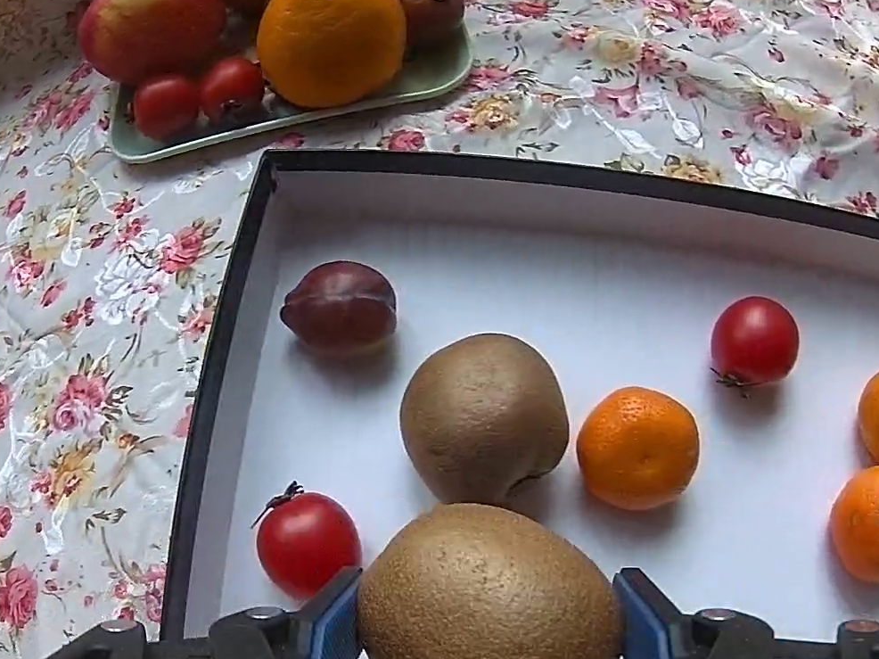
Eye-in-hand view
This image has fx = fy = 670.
<question>If a person described the brown kiwi seen at (x=487, y=620) as being to the left of the mandarin seen at (x=635, y=447) here, did they get it right?
A. no
B. yes</question>
<answer>B.</answer>
<question>Sorting the mandarin seen at (x=635, y=447) and the brown kiwi seen at (x=487, y=620) by pixel row counted from the top, largest first, which ends up first in the list: the brown kiwi seen at (x=487, y=620) or the mandarin seen at (x=635, y=447)?
A. the mandarin
B. the brown kiwi</question>
<answer>B.</answer>
<question>Is the claim 'the mandarin seen at (x=635, y=447) is nearer the camera than the brown kiwi seen at (x=487, y=620)' true?
A. yes
B. no</question>
<answer>B.</answer>
<question>Coming at the mandarin seen at (x=635, y=447) from the same side as the brown kiwi seen at (x=487, y=620): is that the left or right in the camera image?
A. right
B. left</question>
<answer>B.</answer>
<question>Treating the image as a 2D array with row 0 at the bottom, is the brown kiwi seen at (x=487, y=620) in a lower-numbered row than the mandarin seen at (x=635, y=447)?
A. no
B. yes</question>
<answer>B.</answer>
